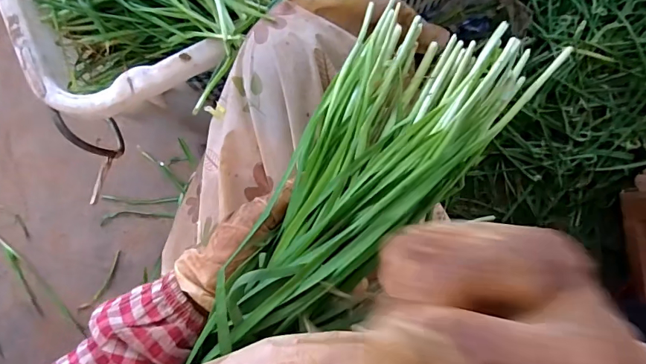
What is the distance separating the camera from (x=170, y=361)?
0.270 m

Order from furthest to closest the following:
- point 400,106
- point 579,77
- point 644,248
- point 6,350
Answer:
point 6,350 → point 579,77 → point 644,248 → point 400,106

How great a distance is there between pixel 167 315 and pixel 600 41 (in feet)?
2.365

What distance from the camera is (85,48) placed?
18.36 inches

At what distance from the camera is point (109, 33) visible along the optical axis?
1.475ft

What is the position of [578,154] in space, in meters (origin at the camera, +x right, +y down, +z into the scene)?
(0.390, -0.042, 0.669)

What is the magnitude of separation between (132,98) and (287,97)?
0.591 feet

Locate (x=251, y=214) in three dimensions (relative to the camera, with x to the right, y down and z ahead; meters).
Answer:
(-0.053, 0.024, 0.293)

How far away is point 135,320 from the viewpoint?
27.4 centimetres

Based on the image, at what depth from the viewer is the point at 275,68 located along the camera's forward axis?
33.2cm

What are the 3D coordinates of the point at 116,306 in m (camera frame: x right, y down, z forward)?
(-0.151, 0.090, 0.287)

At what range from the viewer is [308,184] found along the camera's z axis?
0.299 meters

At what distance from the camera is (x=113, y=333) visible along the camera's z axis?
261 millimetres

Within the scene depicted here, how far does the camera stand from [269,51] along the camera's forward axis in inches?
13.20

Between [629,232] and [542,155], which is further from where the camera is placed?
[542,155]

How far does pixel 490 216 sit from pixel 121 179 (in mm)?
674

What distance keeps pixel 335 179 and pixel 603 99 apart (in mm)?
566

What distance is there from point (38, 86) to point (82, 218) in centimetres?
43.0

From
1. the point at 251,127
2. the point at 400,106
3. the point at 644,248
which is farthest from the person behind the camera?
the point at 644,248

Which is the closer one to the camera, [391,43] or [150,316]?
[150,316]

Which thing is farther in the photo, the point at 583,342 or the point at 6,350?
the point at 6,350

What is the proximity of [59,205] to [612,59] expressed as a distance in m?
0.982

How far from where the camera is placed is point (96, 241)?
0.756m
